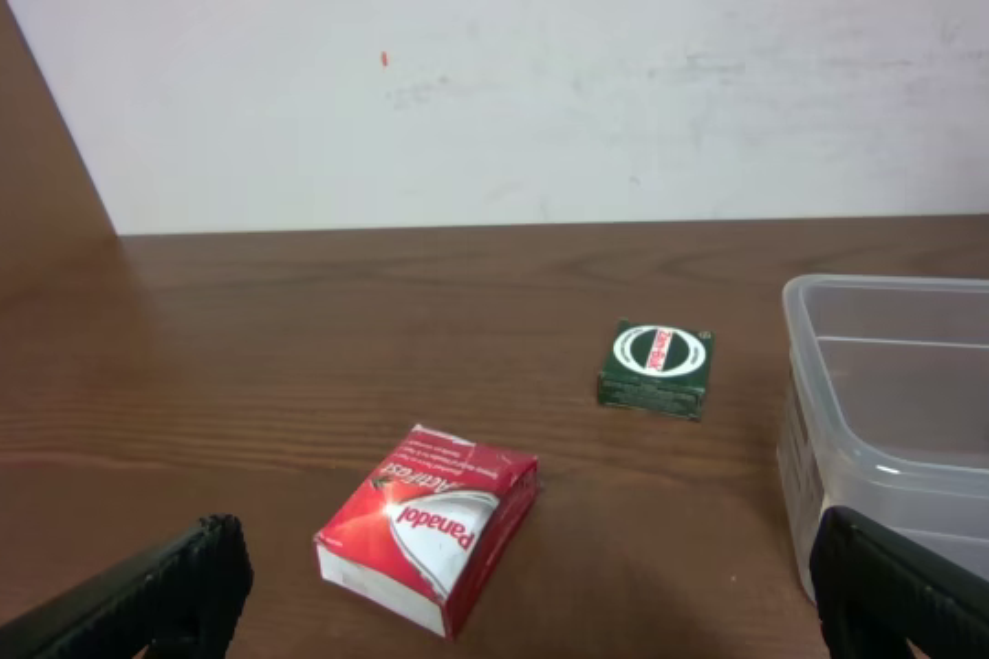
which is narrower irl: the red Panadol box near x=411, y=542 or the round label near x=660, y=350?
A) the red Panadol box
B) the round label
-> B
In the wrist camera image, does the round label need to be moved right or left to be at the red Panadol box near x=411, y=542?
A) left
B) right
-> A
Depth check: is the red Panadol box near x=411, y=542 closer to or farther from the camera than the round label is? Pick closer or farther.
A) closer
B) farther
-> A
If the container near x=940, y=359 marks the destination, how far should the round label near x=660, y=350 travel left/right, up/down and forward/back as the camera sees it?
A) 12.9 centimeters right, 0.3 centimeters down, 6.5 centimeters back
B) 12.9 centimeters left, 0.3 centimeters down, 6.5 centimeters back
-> A
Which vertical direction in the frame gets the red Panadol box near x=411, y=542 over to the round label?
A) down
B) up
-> B
